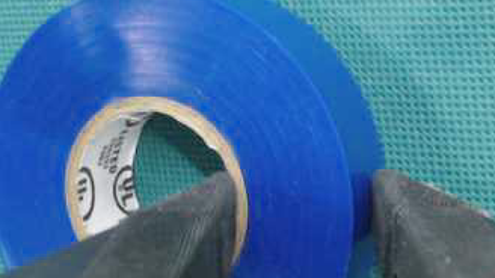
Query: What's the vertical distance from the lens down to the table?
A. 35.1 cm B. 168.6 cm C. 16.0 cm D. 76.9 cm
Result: C
